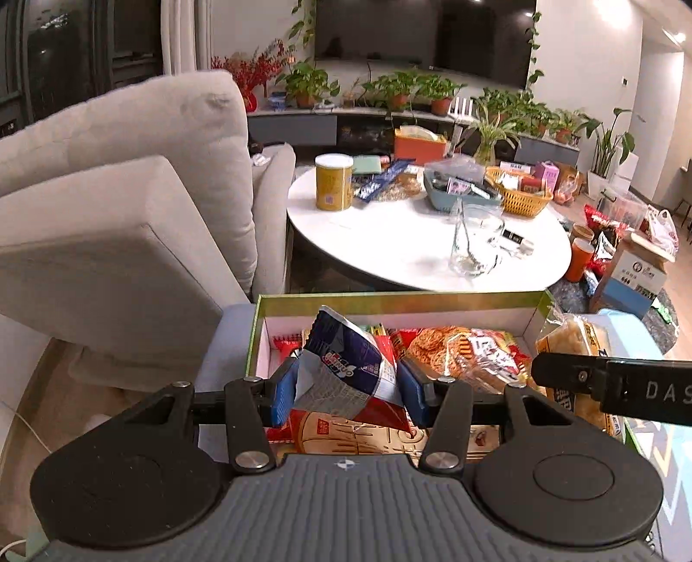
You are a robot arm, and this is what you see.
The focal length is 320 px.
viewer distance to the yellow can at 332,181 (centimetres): 67.9
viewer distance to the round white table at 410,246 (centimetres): 62.9
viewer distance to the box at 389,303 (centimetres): 26.9
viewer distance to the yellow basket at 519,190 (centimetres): 75.3
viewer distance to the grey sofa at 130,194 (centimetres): 20.7
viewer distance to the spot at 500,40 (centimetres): 162.0
